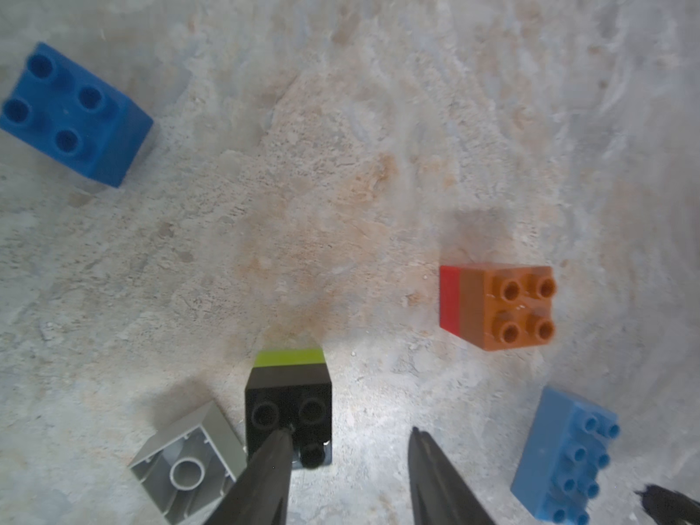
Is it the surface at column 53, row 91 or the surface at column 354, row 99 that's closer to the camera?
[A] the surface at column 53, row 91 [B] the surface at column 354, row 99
A
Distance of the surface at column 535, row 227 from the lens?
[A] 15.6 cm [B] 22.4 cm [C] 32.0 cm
A
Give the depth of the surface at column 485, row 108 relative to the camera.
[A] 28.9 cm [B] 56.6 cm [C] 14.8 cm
C
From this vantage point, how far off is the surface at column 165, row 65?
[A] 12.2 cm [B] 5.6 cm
A
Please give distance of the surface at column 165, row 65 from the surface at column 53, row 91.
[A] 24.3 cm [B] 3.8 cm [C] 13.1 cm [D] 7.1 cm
B
